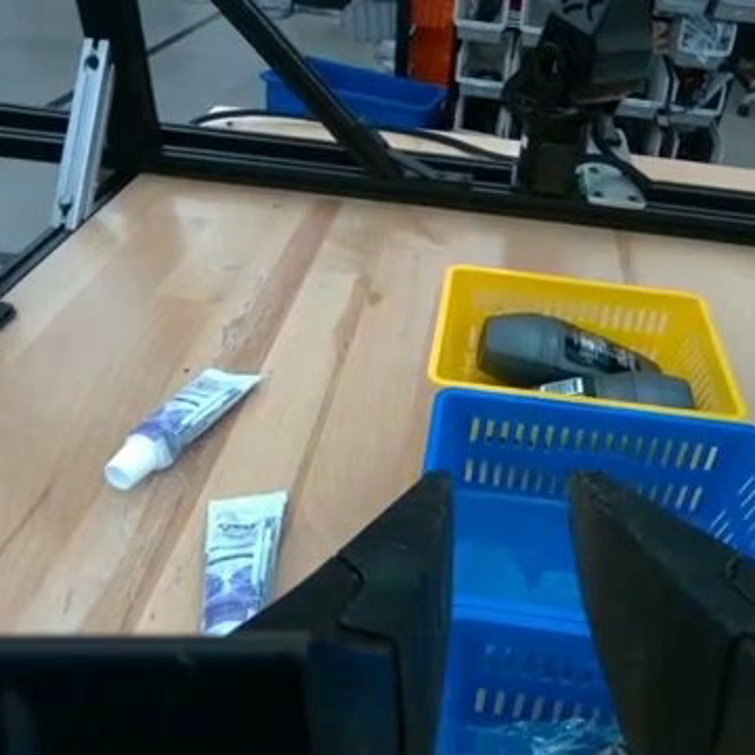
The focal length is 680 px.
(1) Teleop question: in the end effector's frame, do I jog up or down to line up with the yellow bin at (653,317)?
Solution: down
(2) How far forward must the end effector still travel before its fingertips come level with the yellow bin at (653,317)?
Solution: 29.0 cm
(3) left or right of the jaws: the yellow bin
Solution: right
